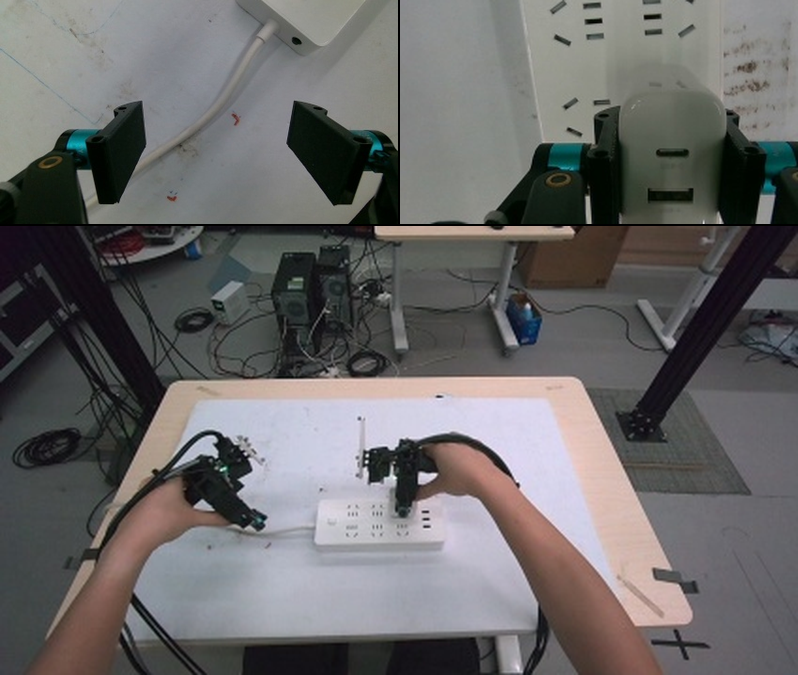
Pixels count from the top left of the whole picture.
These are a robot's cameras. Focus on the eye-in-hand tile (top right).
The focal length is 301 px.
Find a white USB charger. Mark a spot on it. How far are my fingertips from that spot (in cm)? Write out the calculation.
Where the fingertips would meet: at (656, 132), depth ≈ 11.2 cm
White USB charger: at (673, 170), depth ≈ 8.8 cm
Forward = object depth − fingertip depth = 8.8 − 11.2 = -2.4 cm
Right of the fingertips ≈ 0.3 cm
Down from the fingertips ≈ 1.0 cm
Total distance = √(forward² + right² + down²) = √((-2.4)² + 0.3² + 1.0²) = 2.6 cm
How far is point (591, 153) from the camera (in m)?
0.080
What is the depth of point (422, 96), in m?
0.163
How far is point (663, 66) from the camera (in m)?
0.132
